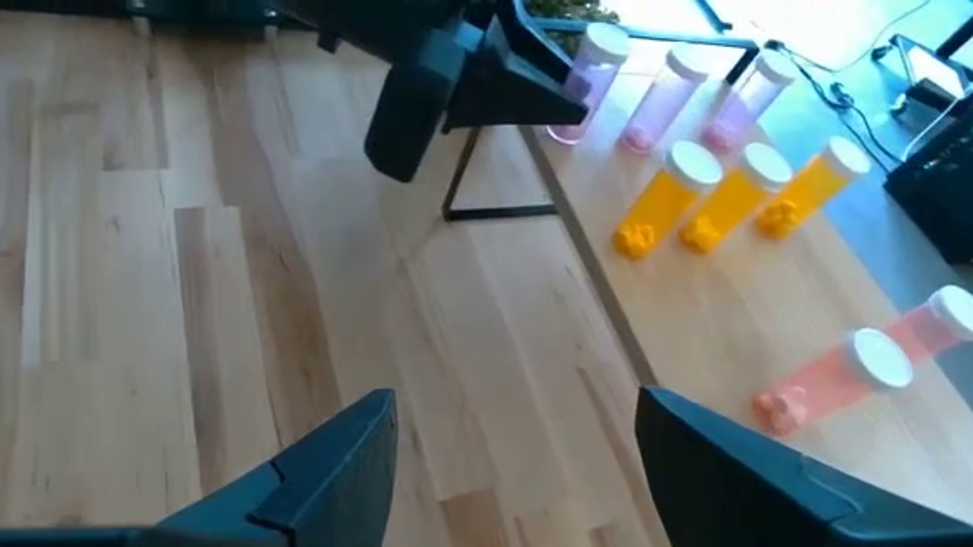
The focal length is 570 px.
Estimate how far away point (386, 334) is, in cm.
40.5
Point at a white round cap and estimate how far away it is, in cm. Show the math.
Pixel: (881, 358)
Endpoints: (860, 330), (901, 388)
Size in the image = √((901 − 860)² + (388 − 330)²) = 71 px
True size ≈ 2.7 cm
Depth = focal length × true size / size in the image = 570 × 2.7 / 71 = 21.7 cm
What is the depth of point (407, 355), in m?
0.401
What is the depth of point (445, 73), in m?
0.259
